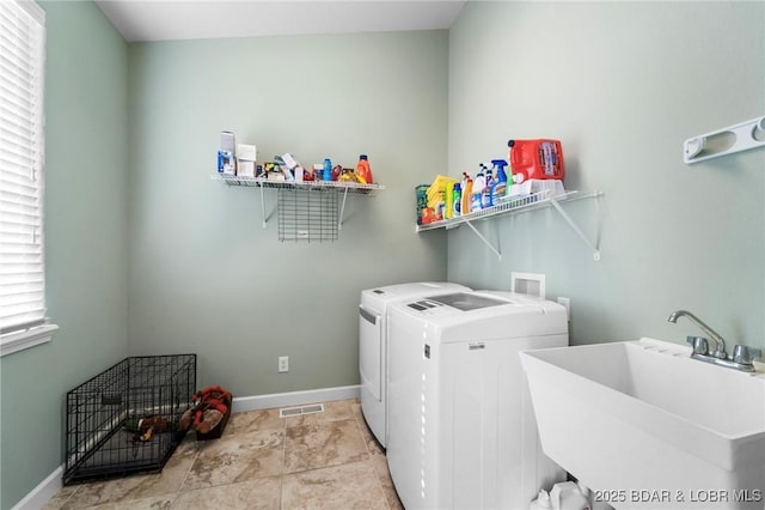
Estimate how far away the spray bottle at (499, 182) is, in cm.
147.9
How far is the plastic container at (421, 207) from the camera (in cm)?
242.0
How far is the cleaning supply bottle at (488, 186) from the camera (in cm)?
157.3
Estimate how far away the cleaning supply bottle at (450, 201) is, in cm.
201.2
